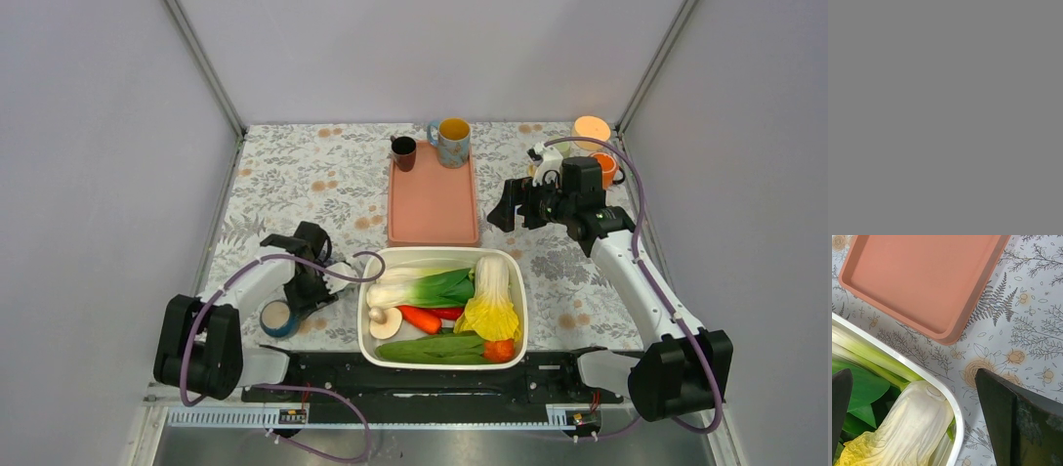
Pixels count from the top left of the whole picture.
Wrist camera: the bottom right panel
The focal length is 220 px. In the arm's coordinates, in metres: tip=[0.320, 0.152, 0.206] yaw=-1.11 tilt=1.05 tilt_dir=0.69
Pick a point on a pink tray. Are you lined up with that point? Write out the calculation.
Pink tray: at (926, 266)
Where the gripper would land if lowered straight down: (964, 373)
Error right in the picture ≈ -0.049 m
Error up in the picture ≈ 0.167 m
Picture right, in the arm's axes = (cos(yaw), sin(yaw)) = (cos(-1.11), sin(-1.11)) = (0.445, -0.896)
Picture up, in the arm's axes = (-sin(yaw), cos(yaw)) = (0.896, 0.445)
Move = error right * picture right + error up * picture up = -0.049 * (0.445, -0.896) + 0.167 * (0.896, 0.445) = (0.128, 0.118) m
New position = tip + move = (0.320, 0.152) + (0.128, 0.118) = (0.448, 0.270) m
Length of the move = sqrt(0.128^2 + 0.118^2) = 0.174 m
Lined up (within 0.02 m)? 0.174 >= 0.02, so no
